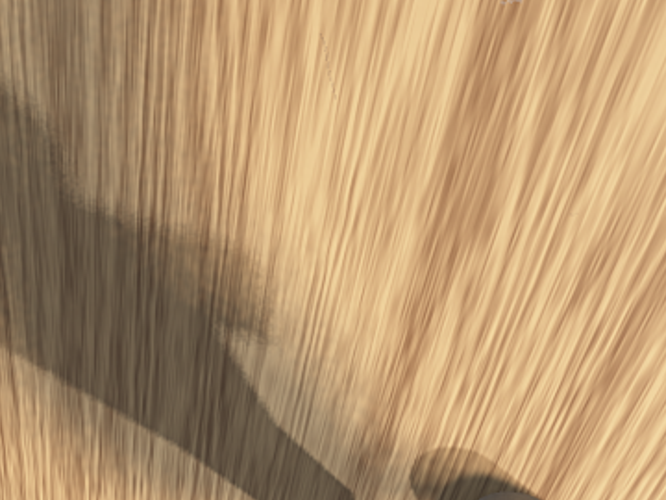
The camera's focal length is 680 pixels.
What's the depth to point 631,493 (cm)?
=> Around 11 centimetres
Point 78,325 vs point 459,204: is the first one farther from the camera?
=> Yes
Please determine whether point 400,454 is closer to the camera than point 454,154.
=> No
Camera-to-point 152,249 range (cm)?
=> Around 13 centimetres
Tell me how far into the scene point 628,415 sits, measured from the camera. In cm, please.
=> Around 11 centimetres
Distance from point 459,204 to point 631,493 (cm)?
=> Around 6 centimetres
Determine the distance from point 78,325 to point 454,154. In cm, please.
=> Around 8 centimetres
